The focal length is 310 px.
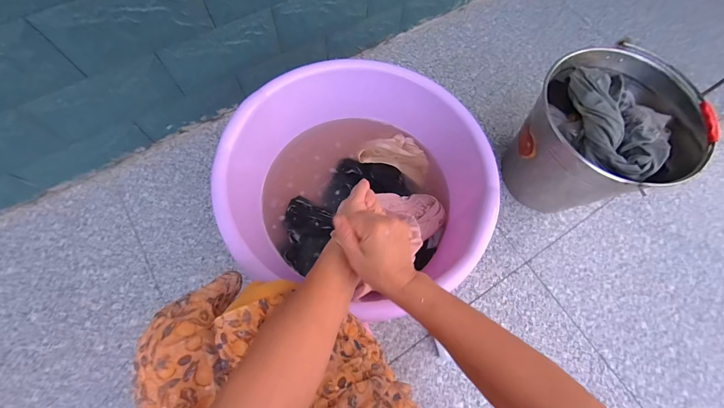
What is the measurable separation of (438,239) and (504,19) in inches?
33.02

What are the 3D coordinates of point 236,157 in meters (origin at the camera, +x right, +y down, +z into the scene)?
(-0.258, -0.096, 0.647)

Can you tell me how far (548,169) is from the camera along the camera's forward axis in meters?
0.714

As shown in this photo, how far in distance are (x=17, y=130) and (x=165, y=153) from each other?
268mm

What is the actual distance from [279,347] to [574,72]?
790 mm

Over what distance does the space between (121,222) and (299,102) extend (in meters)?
0.528

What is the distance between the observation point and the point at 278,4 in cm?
73.0

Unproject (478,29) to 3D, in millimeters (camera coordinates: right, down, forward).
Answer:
(390, -582, 1049)

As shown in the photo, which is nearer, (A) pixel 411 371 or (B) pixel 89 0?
(B) pixel 89 0

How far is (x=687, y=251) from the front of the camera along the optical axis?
0.829 m

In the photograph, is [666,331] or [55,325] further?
[666,331]

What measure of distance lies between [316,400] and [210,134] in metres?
0.766

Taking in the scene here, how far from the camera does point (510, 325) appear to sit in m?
0.747

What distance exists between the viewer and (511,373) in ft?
0.931

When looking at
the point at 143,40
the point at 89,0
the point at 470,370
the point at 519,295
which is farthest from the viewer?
the point at 519,295

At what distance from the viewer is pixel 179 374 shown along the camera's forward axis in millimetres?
328

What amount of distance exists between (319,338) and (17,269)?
0.844m

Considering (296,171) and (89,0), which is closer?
(89,0)

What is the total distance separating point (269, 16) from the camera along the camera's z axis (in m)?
0.742

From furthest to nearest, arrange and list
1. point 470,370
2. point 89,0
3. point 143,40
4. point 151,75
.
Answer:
point 151,75 > point 143,40 > point 89,0 > point 470,370

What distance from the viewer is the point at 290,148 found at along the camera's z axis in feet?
2.637

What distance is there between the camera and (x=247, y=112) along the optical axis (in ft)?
2.113

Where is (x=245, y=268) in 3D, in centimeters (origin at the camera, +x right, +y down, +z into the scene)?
(-22.2, 12.2, 59.8)
